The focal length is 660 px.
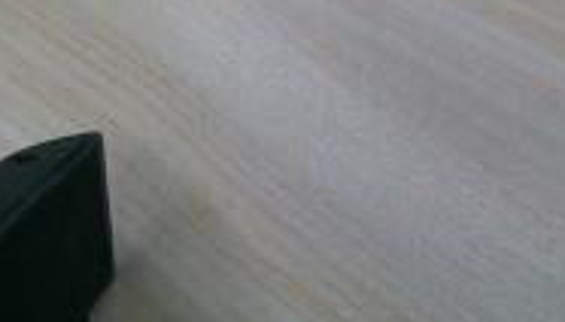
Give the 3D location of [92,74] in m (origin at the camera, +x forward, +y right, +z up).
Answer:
(0.118, -0.033, 0.015)

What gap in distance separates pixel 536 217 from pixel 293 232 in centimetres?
3.8

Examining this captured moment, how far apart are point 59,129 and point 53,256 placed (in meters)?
0.047

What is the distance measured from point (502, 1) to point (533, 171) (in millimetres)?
34

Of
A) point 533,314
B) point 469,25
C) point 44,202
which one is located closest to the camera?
point 44,202

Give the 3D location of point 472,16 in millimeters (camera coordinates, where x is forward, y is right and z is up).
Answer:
(115, 34, 26)

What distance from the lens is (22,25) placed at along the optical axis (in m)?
0.123

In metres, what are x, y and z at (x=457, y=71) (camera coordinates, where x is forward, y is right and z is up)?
(0.111, 0.030, 0.015)

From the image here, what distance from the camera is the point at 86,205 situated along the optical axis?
0.259ft

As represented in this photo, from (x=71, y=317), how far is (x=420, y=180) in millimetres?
54

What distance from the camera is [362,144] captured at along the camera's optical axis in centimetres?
10.8

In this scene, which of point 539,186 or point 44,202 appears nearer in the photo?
point 44,202

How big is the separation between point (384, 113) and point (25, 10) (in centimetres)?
6.9

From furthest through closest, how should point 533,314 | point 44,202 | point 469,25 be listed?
point 469,25 > point 533,314 > point 44,202

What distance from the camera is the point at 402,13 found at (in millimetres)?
117

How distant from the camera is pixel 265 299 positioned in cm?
9.9

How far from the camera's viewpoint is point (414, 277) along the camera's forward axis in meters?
0.098

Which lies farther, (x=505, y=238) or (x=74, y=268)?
(x=505, y=238)

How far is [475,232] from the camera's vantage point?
0.328 ft

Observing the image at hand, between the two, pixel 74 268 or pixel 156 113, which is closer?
pixel 74 268

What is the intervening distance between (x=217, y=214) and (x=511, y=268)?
0.046 metres

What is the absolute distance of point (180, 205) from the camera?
106 mm

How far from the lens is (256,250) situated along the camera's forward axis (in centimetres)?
10.2
